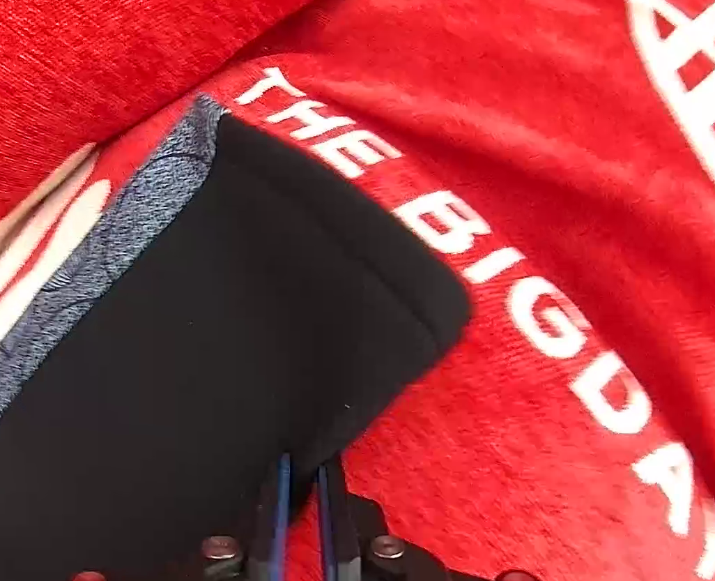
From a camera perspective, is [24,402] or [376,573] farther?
[24,402]

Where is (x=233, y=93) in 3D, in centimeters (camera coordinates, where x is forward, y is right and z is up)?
(22.3, -6.7, 11.6)

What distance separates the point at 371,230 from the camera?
13.9 centimetres

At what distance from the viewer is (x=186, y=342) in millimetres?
142

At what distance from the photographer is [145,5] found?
0.168 metres

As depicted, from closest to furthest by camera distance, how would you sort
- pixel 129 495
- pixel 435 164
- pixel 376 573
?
pixel 376 573, pixel 129 495, pixel 435 164

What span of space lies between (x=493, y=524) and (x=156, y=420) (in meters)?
0.116

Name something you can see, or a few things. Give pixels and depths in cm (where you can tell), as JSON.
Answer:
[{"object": "red sofa cover", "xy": [590, 228]}, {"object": "pants", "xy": [187, 383], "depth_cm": 13.5}]

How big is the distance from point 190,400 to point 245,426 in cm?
2.3

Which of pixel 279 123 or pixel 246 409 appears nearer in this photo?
pixel 246 409

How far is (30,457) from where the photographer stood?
5.34 inches

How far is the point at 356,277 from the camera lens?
0.445ft

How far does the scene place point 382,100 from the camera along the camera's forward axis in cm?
20.2

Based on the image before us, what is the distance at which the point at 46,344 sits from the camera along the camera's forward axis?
15.8cm

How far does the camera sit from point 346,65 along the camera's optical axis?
8.66 inches

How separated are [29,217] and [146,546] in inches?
8.84

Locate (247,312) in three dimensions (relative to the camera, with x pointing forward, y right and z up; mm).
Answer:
(140, -36, -7)
